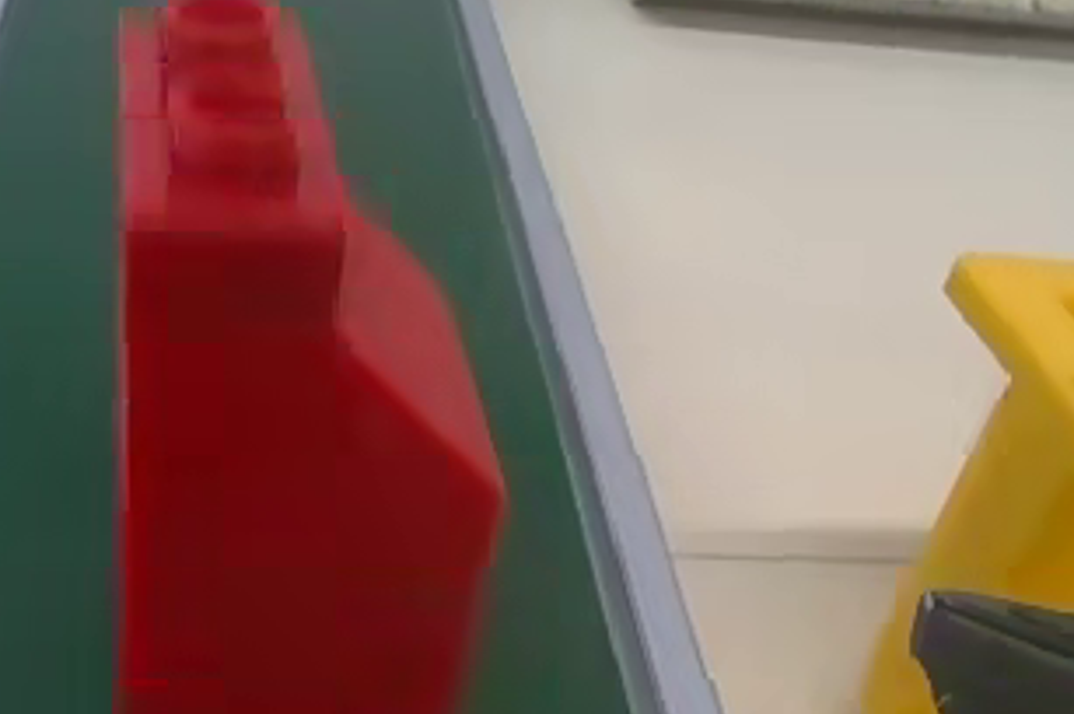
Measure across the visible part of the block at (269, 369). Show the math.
Real span ~ 2.8 cm
Endpoints: (119, 368), (469, 371)
Span in pixels = sqrt((469 - 119)**2 + (371 - 368)**2) = 350 px
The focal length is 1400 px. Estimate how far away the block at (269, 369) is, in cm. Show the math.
Depth = focal length * real span / span in pixels = 1400 * 2.8 / 350 = 11.2 cm
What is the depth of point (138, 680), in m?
0.123
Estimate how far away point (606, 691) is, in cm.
14.0
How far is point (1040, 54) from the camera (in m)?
0.498
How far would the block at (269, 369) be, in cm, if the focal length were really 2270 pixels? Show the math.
Depth = focal length * real span / span in pixels = 2270 * 2.8 / 350 = 18.2 cm
